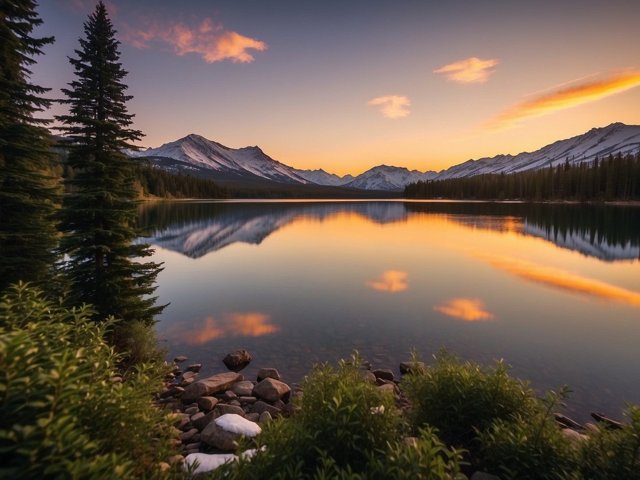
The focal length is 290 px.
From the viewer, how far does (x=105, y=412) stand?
4.22m

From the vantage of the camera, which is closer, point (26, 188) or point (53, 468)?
point (53, 468)

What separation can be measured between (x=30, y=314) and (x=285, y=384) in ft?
28.0

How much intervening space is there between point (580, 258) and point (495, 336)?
1172 inches

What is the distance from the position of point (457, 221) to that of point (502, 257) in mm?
44479

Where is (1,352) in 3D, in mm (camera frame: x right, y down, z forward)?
(-3200, 1131, 3071)

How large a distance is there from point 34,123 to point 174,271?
60.9 ft

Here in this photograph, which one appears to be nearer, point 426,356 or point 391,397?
point 391,397

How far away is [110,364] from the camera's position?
5.49 meters

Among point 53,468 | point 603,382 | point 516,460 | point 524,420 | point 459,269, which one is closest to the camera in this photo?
point 53,468

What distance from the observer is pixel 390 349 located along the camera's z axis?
1466 cm

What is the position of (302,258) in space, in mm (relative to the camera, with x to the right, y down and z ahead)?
(-2114, 2382, 37246)

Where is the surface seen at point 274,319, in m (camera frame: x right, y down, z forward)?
(-2.82, 4.99, 18.57)

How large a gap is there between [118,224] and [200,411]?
900cm

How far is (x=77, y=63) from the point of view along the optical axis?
1329 cm

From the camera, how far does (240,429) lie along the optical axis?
327 inches

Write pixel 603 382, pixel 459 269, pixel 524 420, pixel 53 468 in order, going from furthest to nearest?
1. pixel 459 269
2. pixel 603 382
3. pixel 524 420
4. pixel 53 468

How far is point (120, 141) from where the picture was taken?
13.6 metres

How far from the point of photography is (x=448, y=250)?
40.6m

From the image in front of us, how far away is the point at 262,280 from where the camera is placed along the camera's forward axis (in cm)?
2810

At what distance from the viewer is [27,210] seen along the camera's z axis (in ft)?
49.3

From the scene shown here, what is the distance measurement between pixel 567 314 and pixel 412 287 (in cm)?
1044
